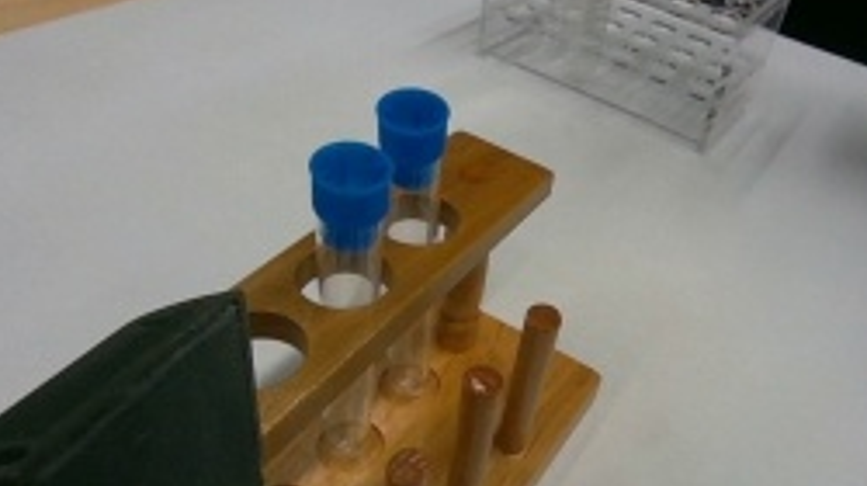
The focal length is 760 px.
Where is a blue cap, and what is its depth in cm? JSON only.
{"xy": [414, 112], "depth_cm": 17.2}
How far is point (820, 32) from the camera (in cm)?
94.4
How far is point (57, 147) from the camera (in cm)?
33.2
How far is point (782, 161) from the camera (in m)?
0.425
